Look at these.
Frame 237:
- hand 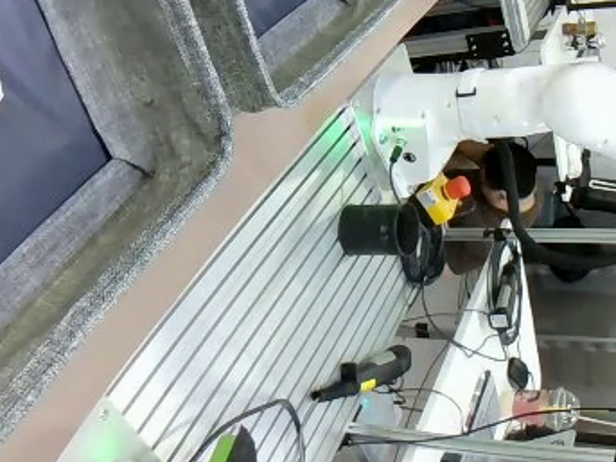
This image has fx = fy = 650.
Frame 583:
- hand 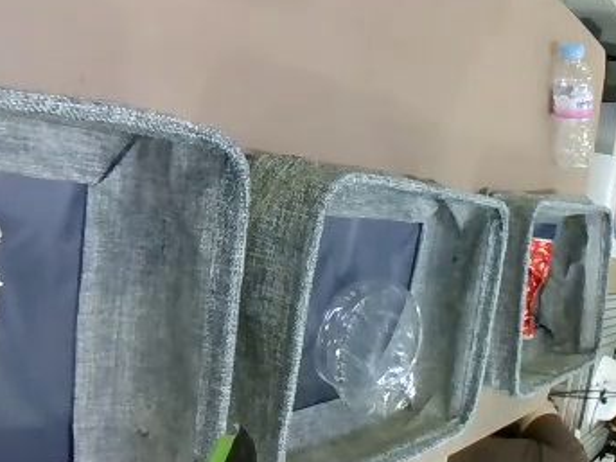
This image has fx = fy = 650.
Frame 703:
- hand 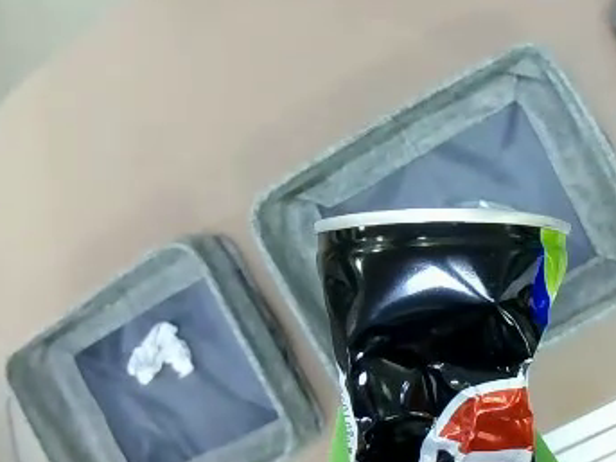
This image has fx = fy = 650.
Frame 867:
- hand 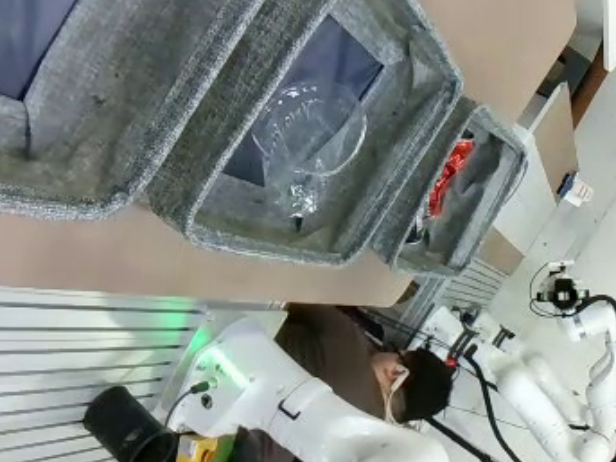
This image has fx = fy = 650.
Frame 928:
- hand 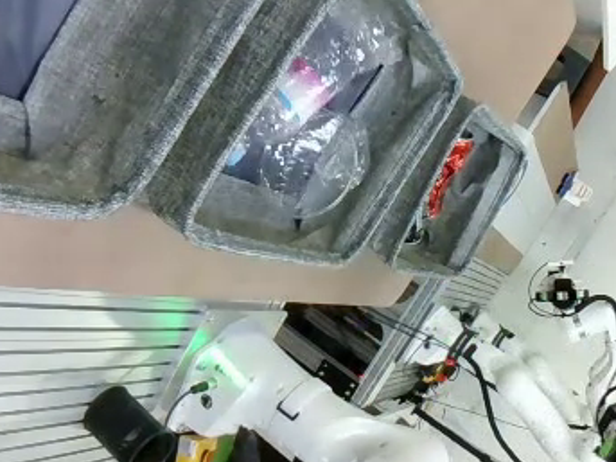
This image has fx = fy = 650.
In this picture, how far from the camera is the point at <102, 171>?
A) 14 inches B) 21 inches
A)
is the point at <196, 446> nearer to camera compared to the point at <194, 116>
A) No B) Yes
A)
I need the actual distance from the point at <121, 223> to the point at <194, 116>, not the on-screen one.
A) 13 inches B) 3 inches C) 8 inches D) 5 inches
D)
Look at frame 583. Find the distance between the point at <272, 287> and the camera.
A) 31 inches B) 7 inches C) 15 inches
C)
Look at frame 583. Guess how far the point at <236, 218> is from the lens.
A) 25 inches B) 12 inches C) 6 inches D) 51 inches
B)
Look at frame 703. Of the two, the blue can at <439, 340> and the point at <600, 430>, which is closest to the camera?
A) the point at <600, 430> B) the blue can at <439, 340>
B)
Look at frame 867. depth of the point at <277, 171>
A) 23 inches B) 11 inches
A)
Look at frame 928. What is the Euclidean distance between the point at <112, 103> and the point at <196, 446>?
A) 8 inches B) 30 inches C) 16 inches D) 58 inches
B)
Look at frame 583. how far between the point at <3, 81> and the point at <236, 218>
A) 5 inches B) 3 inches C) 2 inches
A)
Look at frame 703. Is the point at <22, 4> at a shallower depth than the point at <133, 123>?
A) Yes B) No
B)
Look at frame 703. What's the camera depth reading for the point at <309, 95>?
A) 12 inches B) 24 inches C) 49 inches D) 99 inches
B)
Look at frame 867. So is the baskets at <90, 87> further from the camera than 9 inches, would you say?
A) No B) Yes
B)
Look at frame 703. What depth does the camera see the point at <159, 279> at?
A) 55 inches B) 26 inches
B)
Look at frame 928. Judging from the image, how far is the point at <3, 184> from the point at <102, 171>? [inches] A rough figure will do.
3 inches
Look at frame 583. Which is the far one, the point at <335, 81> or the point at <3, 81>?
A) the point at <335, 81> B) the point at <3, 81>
A)
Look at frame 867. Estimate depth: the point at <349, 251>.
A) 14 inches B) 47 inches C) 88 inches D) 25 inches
D)
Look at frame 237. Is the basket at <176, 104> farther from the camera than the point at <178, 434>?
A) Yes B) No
B)
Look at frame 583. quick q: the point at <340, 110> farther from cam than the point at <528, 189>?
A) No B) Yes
A)
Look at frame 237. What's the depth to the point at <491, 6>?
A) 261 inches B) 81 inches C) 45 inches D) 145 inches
B)
